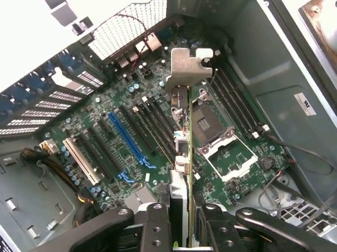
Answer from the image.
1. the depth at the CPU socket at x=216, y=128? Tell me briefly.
Roughly 34.4 centimetres from the viewpoint.
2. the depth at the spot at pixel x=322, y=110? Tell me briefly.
Roughly 22.3 centimetres from the viewpoint.
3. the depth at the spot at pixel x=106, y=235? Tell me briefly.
Roughly 8.8 centimetres from the viewpoint.
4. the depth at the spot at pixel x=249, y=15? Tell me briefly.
Roughly 23.7 centimetres from the viewpoint.
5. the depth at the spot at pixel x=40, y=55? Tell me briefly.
Roughly 18.7 centimetres from the viewpoint.
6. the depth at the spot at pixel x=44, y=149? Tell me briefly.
Roughly 29.8 centimetres from the viewpoint.
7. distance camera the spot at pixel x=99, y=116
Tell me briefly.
33.9 centimetres, roughly.
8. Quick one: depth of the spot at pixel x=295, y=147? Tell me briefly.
Approximately 28.3 centimetres.
